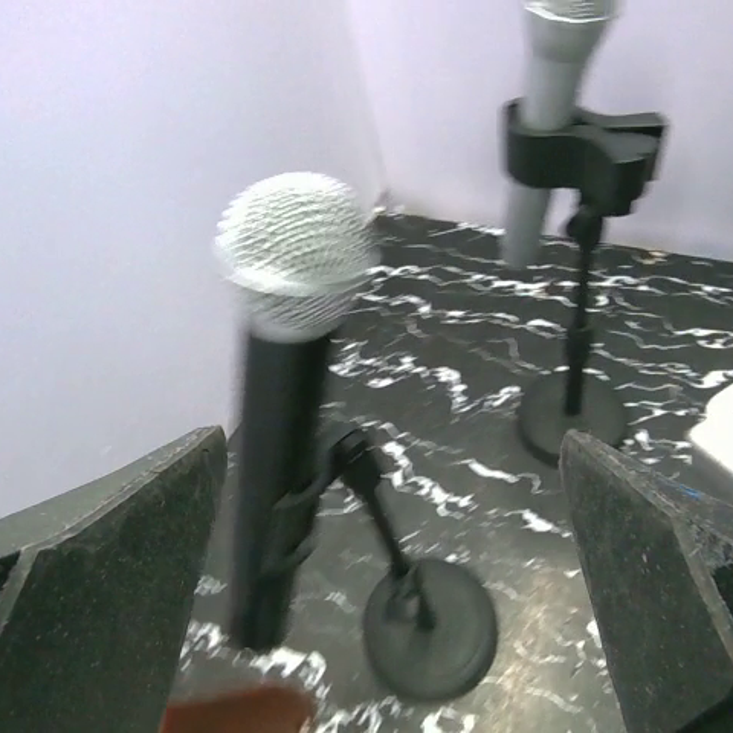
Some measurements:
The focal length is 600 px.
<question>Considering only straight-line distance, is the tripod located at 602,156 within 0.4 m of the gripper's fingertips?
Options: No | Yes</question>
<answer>Yes</answer>
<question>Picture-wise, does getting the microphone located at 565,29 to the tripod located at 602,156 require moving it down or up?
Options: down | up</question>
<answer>down</answer>
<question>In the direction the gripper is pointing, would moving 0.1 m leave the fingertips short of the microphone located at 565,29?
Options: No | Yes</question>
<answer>Yes</answer>
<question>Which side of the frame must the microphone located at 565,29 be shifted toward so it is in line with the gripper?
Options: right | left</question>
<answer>left</answer>
